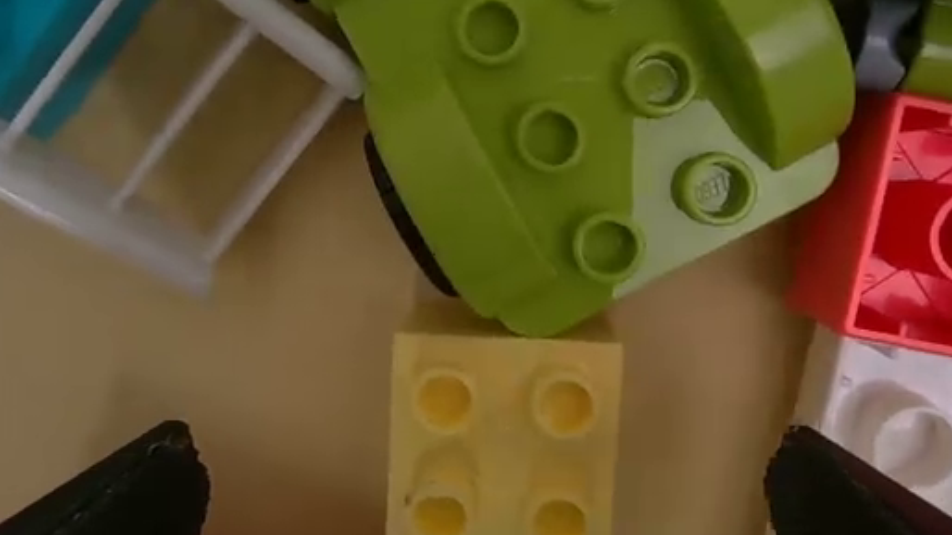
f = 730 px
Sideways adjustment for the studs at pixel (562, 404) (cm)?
Close to 1.1 cm to the right.

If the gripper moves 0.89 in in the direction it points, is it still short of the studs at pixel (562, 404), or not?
no

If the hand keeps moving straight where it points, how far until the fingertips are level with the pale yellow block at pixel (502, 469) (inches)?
0.2 in more.

